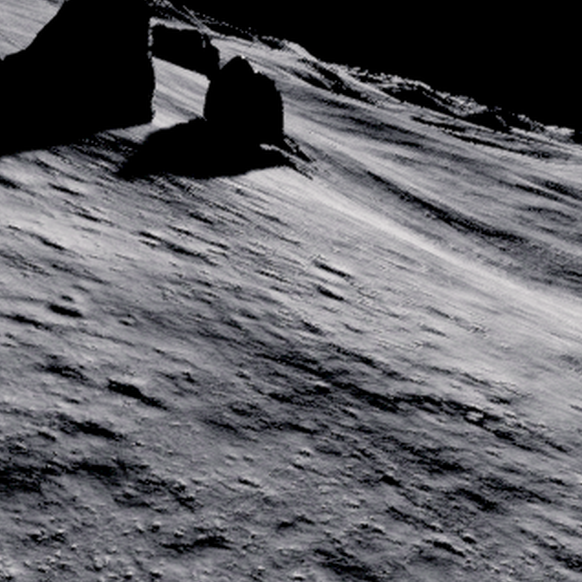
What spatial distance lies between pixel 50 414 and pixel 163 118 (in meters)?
36.8

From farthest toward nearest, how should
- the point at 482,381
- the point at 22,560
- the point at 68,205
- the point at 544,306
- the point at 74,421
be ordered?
the point at 544,306 → the point at 68,205 → the point at 482,381 → the point at 74,421 → the point at 22,560

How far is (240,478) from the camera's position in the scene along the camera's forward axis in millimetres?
10529

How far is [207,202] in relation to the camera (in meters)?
27.3

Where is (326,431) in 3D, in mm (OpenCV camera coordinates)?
(815, 3105, 12613)

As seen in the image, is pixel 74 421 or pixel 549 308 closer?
pixel 74 421

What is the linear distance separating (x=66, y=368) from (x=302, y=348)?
5.95m

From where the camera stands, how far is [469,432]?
1405 centimetres

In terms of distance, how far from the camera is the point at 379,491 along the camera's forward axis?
36.3ft

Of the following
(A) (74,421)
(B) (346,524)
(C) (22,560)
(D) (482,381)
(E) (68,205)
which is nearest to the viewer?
(C) (22,560)

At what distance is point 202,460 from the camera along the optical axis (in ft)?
35.4

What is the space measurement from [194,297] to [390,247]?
1790cm

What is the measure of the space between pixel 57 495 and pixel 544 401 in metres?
13.9

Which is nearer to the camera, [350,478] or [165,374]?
[350,478]

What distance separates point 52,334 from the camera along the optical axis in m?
13.6

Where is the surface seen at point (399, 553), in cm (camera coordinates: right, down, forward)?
(191, 462, 956)

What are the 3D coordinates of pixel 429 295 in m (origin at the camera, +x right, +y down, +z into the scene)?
(5.95, 0.25, 24.60)

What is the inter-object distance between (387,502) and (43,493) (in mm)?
5897

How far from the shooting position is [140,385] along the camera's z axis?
12.6m

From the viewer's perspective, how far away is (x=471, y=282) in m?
32.1

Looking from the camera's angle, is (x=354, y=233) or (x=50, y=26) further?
(x=50, y=26)

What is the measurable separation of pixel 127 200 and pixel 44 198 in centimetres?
320

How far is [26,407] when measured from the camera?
36.4ft
